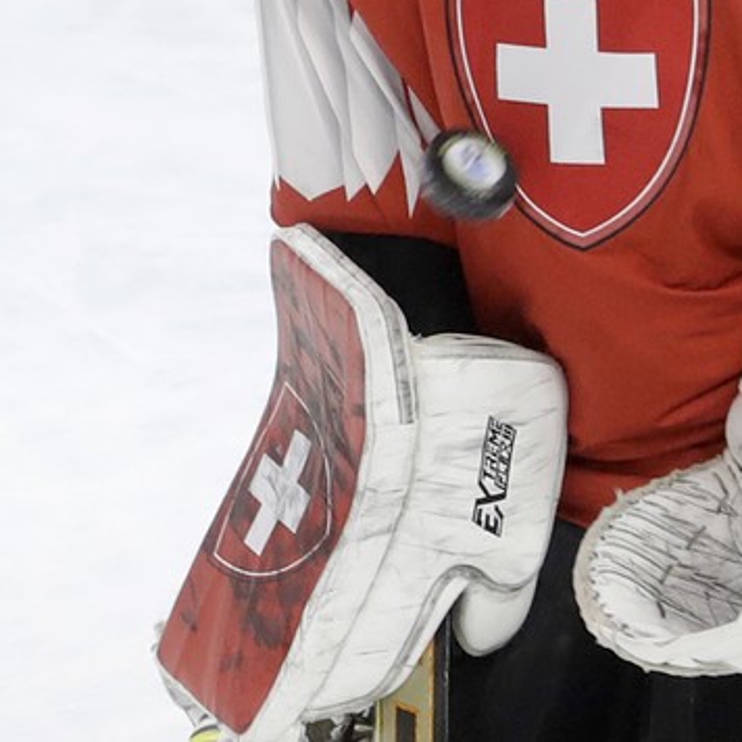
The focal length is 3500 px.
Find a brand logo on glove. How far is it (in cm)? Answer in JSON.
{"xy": [495, 476], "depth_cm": 294.9}
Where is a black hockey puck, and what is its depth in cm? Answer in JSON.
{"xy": [470, 176], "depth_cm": 278.9}
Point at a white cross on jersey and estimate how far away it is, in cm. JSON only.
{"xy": [576, 78], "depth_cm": 278.6}
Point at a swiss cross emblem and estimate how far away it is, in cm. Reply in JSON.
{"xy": [580, 76], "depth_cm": 278.5}
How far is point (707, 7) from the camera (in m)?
2.726
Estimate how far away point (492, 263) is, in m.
2.953
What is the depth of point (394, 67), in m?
2.946
